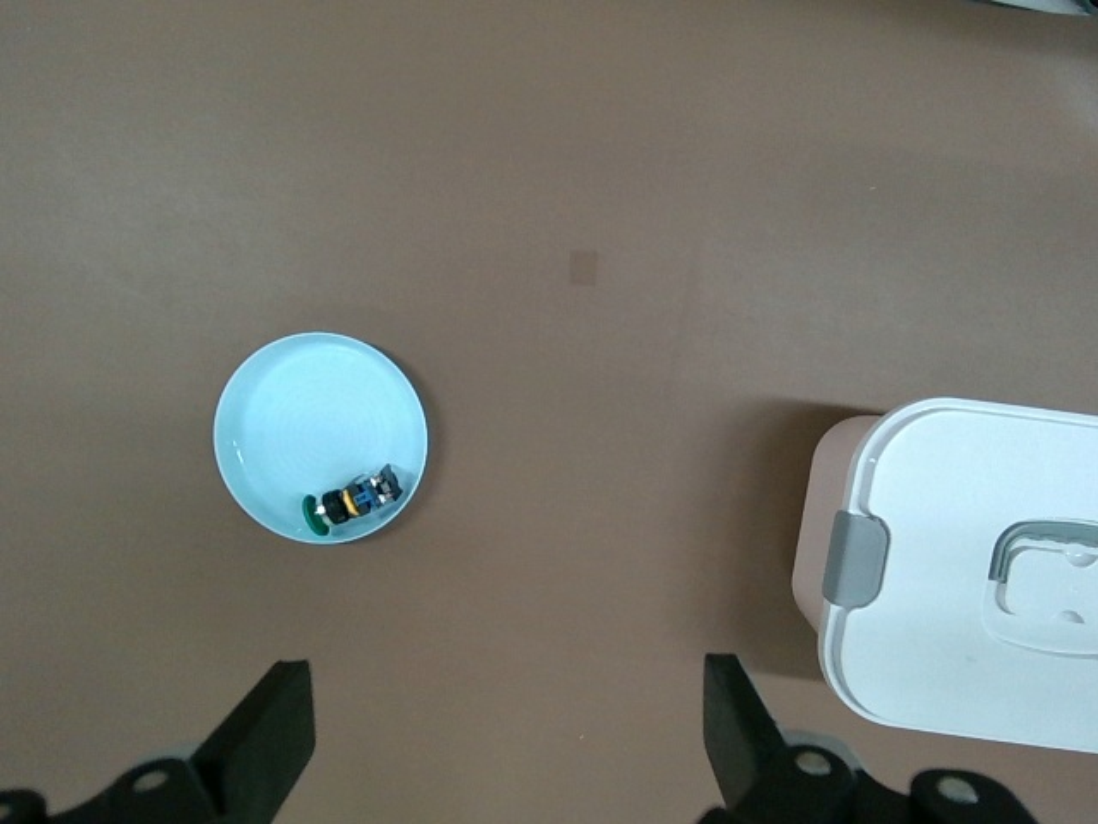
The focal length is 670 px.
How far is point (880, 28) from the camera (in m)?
0.57
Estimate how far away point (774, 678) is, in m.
0.62
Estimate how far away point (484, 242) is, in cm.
58.0
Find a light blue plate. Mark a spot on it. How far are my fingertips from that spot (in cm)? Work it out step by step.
Where the fingertips would meet: pixel (512, 670), depth: about 16.4 cm
Light blue plate: pixel (318, 411), depth: about 58.7 cm
Forward = object depth - fingertip depth = 58.7 - 16.4 = 42.3 cm
Right of the fingertips: about -19.9 cm
Down from the fingertips: about -7.0 cm
Total distance = sqrt(forward^2 + right^2 + down^2) = sqrt(42.3^2 + (-19.9)^2 + (-7.0)^2) = 47.3 cm
